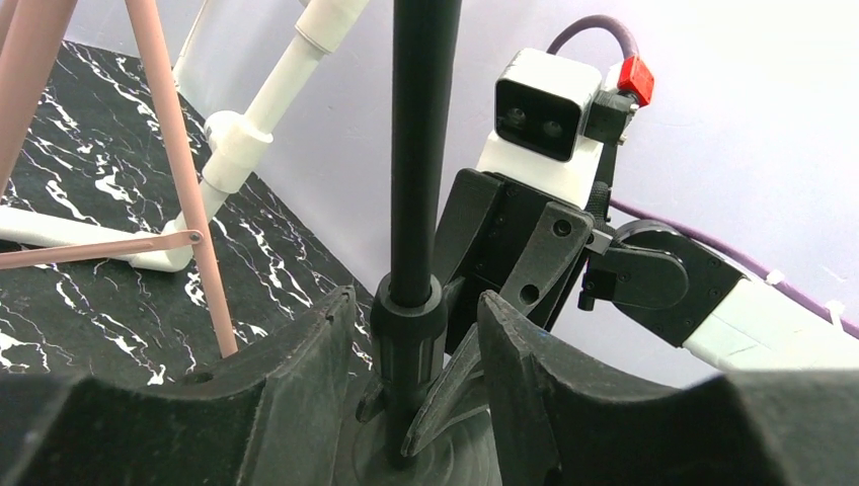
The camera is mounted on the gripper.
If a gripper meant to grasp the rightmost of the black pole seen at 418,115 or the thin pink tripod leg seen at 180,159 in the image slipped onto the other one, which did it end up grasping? the thin pink tripod leg
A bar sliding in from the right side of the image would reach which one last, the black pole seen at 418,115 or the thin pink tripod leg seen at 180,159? the thin pink tripod leg
